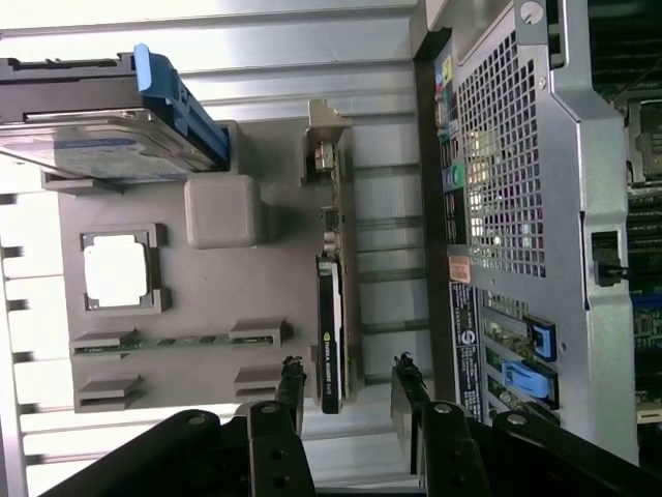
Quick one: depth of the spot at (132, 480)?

7.7 cm

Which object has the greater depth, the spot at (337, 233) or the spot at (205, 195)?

The spot at (337, 233)

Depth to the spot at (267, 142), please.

30.2 cm

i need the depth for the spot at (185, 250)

30.1 cm

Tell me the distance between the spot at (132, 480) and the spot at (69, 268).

27.1 cm

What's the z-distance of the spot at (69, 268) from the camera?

29.7 cm

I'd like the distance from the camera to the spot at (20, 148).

18.4 cm

